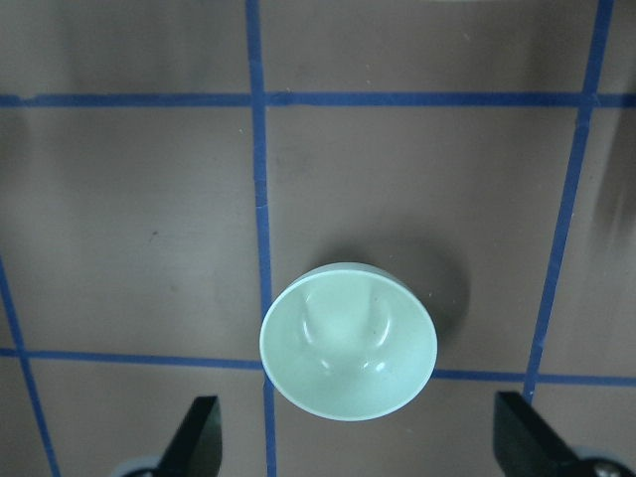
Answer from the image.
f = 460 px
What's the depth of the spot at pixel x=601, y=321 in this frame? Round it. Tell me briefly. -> That's 39 cm.
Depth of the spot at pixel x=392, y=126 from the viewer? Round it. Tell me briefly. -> Around 34 cm.
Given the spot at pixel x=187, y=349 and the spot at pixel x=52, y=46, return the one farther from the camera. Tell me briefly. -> the spot at pixel x=187, y=349
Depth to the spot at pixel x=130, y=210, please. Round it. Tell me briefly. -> Its depth is about 39 cm.
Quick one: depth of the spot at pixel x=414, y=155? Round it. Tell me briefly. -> That's 35 cm.
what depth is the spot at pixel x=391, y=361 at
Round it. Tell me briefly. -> Roughly 39 cm.
